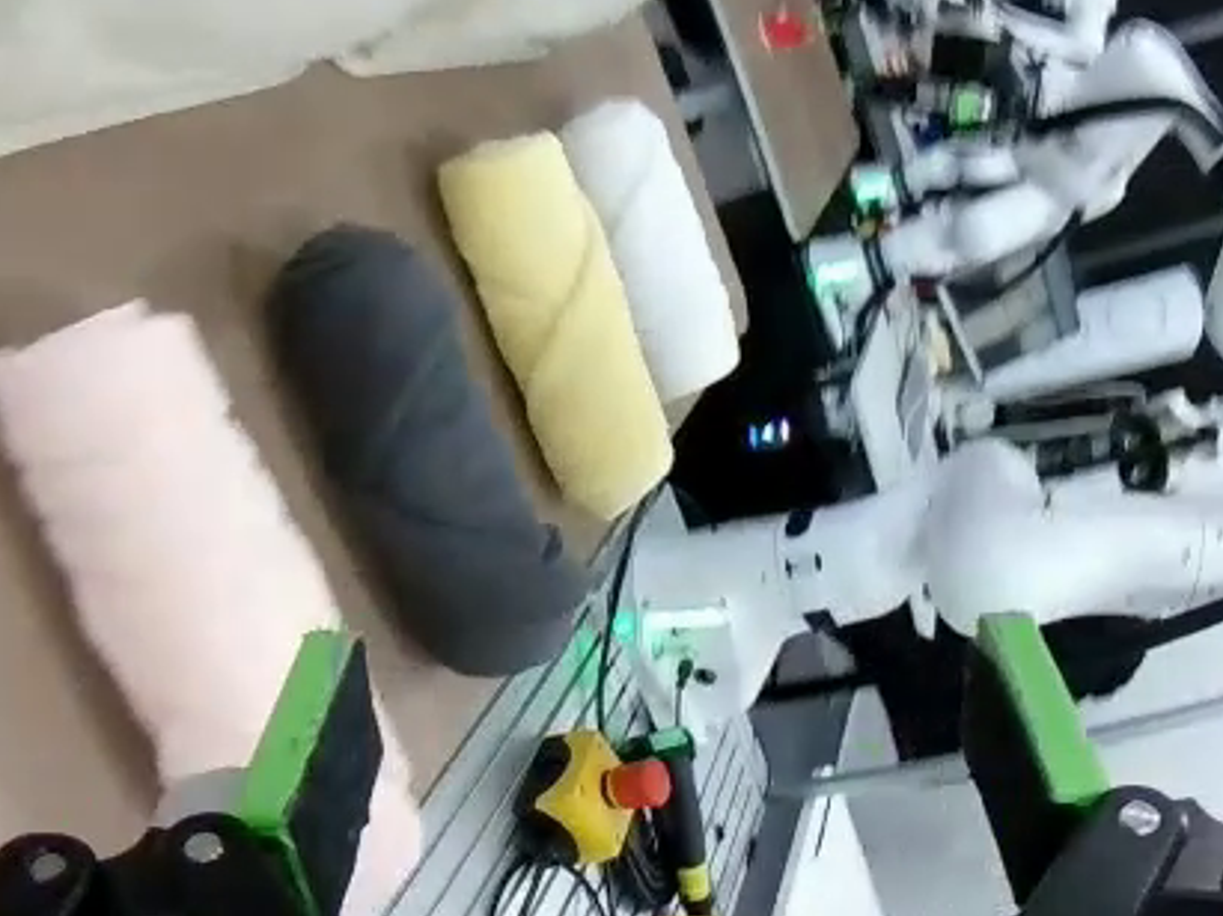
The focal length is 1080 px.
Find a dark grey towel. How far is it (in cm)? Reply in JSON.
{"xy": [483, 584], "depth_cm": 44.4}
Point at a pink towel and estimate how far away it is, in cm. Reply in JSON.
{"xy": [197, 584], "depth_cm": 29.7}
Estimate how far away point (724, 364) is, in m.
0.781
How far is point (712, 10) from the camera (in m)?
1.805
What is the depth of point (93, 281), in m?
0.361
